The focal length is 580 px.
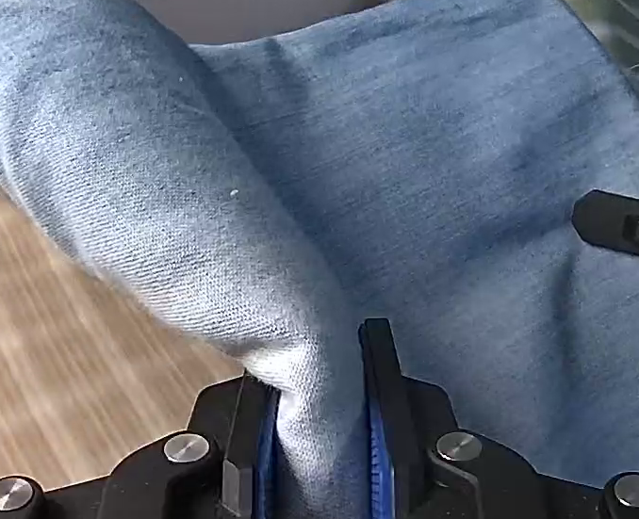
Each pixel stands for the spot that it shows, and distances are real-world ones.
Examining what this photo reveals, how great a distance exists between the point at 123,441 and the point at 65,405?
1.25 inches

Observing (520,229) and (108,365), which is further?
(108,365)

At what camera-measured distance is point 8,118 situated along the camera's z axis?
0.10 m

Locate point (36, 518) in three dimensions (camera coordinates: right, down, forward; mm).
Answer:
(-38, 36, 67)

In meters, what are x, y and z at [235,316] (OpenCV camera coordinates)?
(-0.014, 0.010, 0.098)

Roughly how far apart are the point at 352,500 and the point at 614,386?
0.388 feet

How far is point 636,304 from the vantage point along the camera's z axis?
0.582 feet

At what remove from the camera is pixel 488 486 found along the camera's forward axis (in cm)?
7.3

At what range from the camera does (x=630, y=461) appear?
6.44 inches

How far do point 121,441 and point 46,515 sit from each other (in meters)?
0.19

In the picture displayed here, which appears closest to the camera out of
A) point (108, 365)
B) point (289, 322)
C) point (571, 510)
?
point (571, 510)

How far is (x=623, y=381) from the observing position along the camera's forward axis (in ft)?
0.56

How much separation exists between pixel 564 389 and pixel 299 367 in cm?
10.7

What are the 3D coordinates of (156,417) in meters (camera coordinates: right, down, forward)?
(-0.076, 0.076, 0.262)

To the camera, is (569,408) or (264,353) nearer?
(264,353)

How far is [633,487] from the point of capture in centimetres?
6.8

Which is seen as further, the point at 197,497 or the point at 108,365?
the point at 108,365

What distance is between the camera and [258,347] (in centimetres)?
9.9

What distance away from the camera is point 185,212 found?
0.10 metres

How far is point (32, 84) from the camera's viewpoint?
0.333ft

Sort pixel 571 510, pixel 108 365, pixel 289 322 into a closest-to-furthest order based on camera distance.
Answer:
pixel 571 510
pixel 289 322
pixel 108 365

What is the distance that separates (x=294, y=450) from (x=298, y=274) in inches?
1.21

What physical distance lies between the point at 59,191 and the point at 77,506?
5.6cm
